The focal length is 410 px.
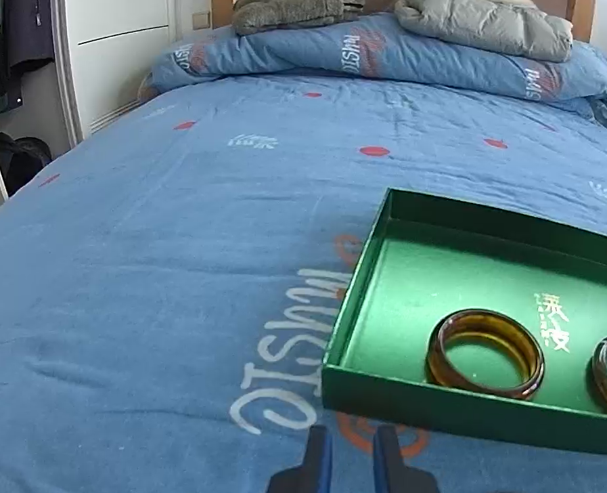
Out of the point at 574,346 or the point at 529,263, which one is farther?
the point at 529,263

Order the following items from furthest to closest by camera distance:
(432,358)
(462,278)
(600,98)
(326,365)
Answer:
(600,98) > (462,278) > (432,358) > (326,365)

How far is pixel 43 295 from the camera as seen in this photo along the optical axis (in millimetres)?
321

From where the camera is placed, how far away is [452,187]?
0.46 meters

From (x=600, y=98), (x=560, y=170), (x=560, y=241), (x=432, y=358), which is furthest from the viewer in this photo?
(x=600, y=98)

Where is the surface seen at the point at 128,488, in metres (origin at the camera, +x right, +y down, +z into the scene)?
(-0.098, 0.120, 0.171)

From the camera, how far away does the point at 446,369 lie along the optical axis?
206 millimetres

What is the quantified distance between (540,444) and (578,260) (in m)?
0.22

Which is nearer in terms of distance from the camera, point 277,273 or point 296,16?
point 277,273

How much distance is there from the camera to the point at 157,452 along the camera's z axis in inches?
7.41

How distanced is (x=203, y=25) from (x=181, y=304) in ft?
5.88

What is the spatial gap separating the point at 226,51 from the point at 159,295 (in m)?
1.08

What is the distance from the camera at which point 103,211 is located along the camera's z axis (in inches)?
17.75

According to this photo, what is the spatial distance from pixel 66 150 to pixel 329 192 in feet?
4.11

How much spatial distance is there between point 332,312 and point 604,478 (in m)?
0.20

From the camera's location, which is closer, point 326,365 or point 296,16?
point 326,365

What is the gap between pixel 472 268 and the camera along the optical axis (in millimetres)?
310

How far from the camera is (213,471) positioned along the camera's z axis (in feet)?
0.59

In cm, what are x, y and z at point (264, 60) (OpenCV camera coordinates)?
(-13.2, -58.2, 115.9)

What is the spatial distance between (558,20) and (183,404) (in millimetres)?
1432

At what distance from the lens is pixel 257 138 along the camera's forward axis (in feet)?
2.03

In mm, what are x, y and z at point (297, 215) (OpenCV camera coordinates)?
(-6, -30, 393)

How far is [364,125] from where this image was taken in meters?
0.68
